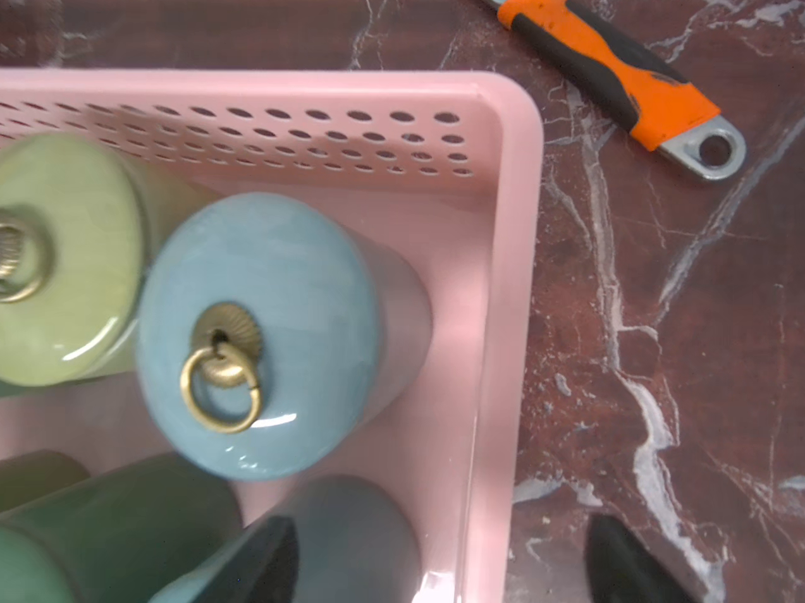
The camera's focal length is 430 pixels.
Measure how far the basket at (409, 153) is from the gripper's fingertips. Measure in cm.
About 12.6 centimetres.
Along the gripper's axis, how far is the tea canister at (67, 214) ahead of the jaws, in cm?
It's 6.3 centimetres.
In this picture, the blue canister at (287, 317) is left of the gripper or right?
Going by the photo, left.
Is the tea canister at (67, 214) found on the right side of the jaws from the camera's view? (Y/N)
N
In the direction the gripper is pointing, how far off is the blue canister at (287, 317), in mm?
The blue canister at (287, 317) is 39 millimetres ahead.
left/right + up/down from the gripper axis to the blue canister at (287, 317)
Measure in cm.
Go 4.2 centimetres left and 3.0 centimetres up.
